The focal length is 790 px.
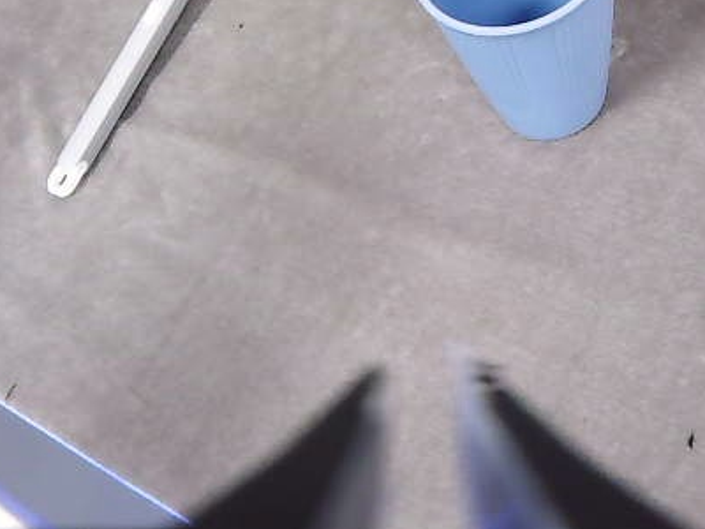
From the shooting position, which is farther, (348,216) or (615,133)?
(348,216)

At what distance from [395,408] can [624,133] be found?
173mm

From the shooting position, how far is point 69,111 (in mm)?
520

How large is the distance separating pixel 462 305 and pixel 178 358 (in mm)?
153

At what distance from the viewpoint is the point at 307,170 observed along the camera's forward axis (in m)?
0.437

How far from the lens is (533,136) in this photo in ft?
1.272

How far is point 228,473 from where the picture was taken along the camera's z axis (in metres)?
0.393

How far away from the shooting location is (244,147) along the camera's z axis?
459 mm

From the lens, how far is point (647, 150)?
1.207ft

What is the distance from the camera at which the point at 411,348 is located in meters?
0.379

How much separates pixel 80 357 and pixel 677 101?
0.338m

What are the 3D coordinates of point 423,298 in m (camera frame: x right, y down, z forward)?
(0.035, 0.017, 0.386)

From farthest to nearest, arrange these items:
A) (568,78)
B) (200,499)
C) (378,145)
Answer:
(378,145), (200,499), (568,78)

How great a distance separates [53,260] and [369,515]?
0.409m

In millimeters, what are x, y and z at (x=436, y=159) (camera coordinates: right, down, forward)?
(43, -55, 410)

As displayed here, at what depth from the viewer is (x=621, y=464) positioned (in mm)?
327

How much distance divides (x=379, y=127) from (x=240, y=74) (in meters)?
0.103

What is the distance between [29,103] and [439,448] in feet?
1.175

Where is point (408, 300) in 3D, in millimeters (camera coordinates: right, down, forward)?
(27, 18, 388)

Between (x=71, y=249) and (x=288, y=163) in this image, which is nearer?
(x=288, y=163)

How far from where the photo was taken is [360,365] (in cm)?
38.7

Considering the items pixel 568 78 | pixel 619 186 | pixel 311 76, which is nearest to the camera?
pixel 568 78
